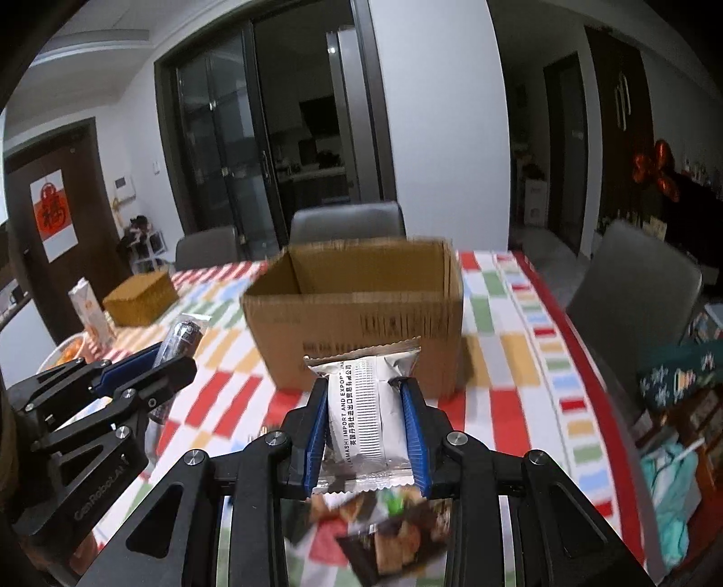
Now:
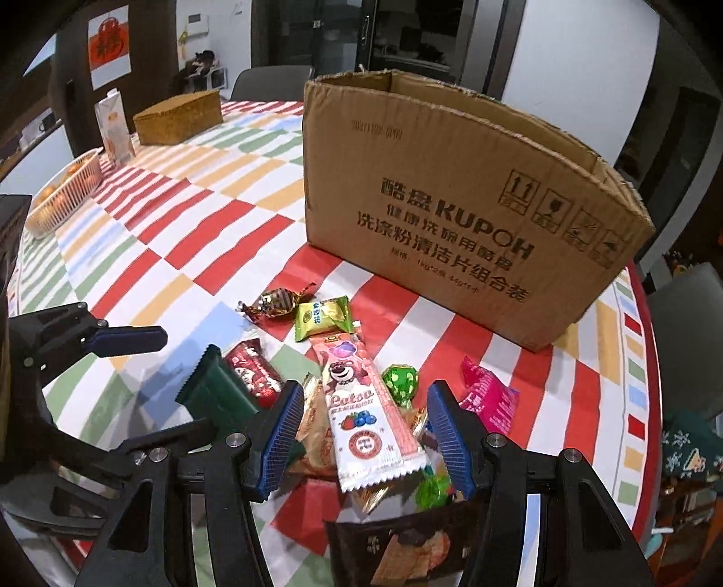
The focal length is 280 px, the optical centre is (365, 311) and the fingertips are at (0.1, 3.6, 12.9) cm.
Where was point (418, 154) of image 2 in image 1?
[313, 326]
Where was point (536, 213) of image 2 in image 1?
[385, 330]
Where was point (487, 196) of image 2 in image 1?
[356, 333]
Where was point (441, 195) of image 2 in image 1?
[334, 341]
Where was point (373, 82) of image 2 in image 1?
[279, 267]
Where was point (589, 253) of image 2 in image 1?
[429, 336]
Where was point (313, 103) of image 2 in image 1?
[248, 311]
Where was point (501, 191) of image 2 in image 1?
[361, 328]
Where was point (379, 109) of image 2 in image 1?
[283, 309]
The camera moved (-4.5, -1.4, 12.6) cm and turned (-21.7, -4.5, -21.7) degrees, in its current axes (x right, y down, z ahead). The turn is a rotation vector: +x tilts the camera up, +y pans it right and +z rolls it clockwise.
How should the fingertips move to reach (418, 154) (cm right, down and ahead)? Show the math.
Same point in image 1: (313, 326)
Lens distortion: too large to triangulate
Estimated depth ≈ 13.9 cm
Right of the camera ≈ 3.0 cm
Down from the camera ≈ -8.9 cm
Offset = (right, down, depth) - fingertips = (3.0, -8.9, 13.9) - (0.1, 3.6, 12.9) = (2.9, -12.5, 1.0) cm
Would closing now pinch that exact spot? no
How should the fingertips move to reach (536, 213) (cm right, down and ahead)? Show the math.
Same point in image 1: (385, 330)
Lens distortion: too large to triangulate
Estimated depth ≈ 12.6 cm
Right of the camera ≈ 9.4 cm
Down from the camera ≈ -5.4 cm
Offset = (right, down, depth) - fingertips = (9.4, -5.4, 12.6) - (0.1, 3.6, 12.9) = (9.3, -9.0, -0.3) cm
Would closing now pinch that exact spot? no
